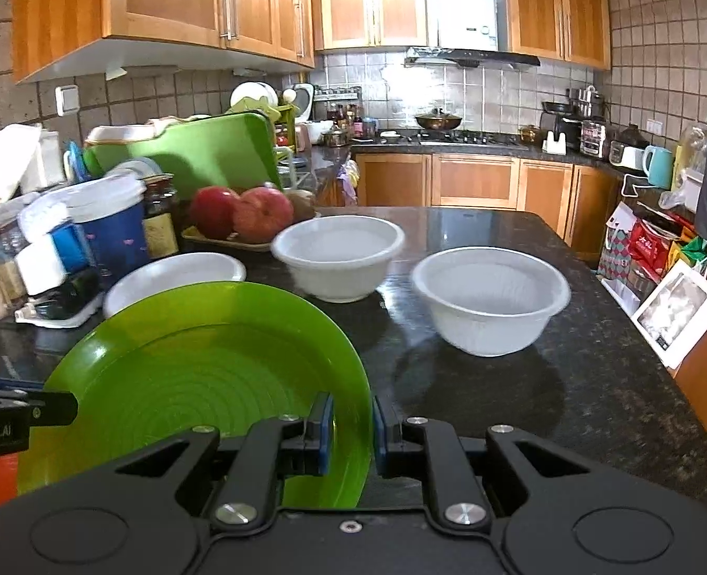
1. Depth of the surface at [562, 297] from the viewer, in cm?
The depth is 27.4 centimetres.
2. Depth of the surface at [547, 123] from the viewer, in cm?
The depth is 270.5 centimetres.
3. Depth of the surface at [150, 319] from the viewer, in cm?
The depth is 20.2 centimetres.
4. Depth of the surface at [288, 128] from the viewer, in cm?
The depth is 219.6 centimetres.
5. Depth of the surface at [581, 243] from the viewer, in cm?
The depth is 263.8 centimetres.
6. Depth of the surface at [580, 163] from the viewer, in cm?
The depth is 230.0 centimetres.
